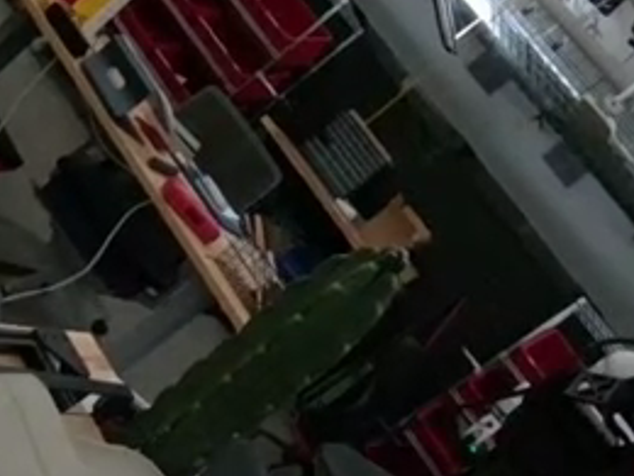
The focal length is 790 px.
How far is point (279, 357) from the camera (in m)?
0.525
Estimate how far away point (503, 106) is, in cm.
467.1
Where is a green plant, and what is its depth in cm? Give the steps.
Pixel: (301, 335)
Endpoints: (246, 325), (301, 391)
Apparent size = sqrt((301 - 246)^2 + (391 - 325)^2) = 86 px
True size ≈ 6.0 cm
Distance = focal length * true size / apparent size = 790 * 6.0 / 86 = 55.1 cm
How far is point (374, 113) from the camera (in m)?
4.905
